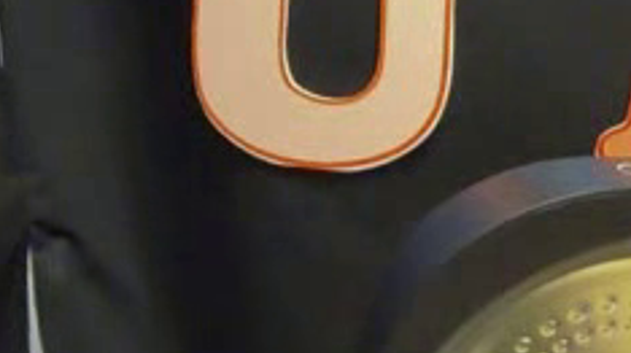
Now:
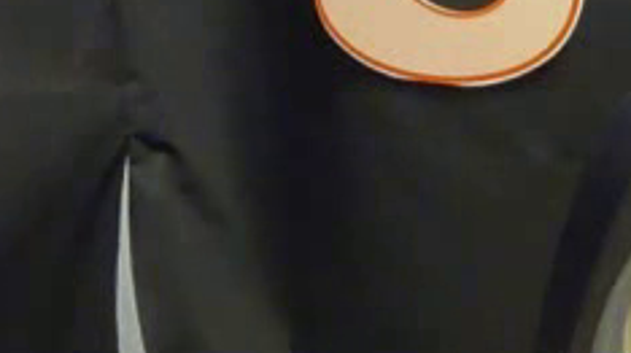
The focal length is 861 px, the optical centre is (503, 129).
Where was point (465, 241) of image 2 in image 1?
[352, 316]
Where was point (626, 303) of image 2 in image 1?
out of view
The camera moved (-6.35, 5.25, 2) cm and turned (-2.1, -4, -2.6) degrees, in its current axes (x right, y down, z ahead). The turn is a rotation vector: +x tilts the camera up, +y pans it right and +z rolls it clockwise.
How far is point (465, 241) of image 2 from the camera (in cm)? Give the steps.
In image 1: (352, 316)
Lens distortion: too large to triangulate
Estimated depth ≈ 83.2 cm
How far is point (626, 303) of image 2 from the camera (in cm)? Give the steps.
In image 1: out of view, so can't triangulate
Estimated depth ≈ 31.4 cm
